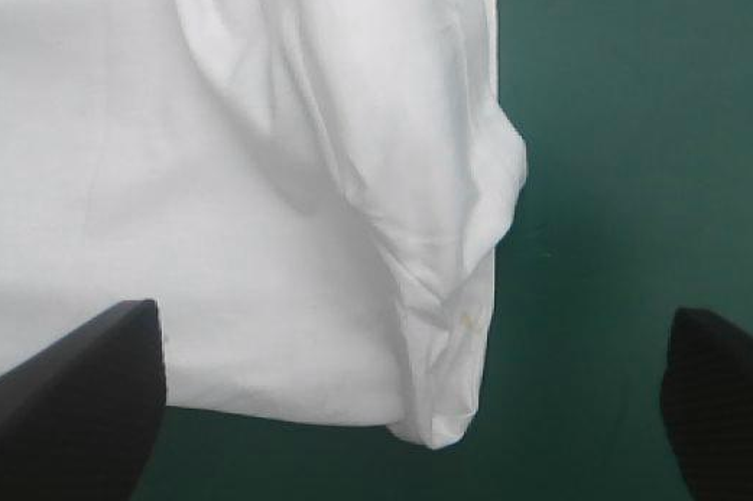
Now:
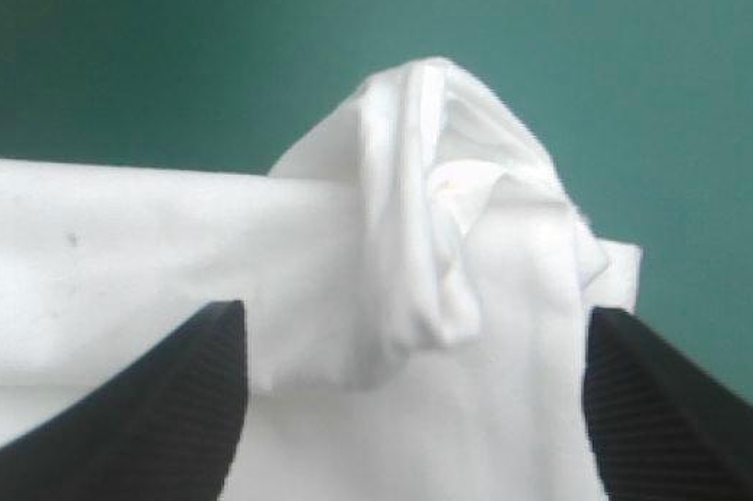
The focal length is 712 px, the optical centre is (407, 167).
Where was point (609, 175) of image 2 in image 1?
out of view
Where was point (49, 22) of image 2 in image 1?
out of view
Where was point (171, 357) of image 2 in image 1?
on the gripper
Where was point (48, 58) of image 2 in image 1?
out of view
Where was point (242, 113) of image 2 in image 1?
out of view
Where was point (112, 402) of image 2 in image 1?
on the gripper
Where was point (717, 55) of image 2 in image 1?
out of view
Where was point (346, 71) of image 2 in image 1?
out of view
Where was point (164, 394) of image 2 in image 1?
on the gripper
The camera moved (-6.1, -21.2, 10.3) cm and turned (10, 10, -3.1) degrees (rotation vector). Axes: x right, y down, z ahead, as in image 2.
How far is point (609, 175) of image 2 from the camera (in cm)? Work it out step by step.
Same point in image 1: out of view, so can't triangulate
Depth ≈ 19.8 cm
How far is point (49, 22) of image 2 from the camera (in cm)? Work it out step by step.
Same point in image 1: out of view, so can't triangulate
Depth ≈ 19.7 cm
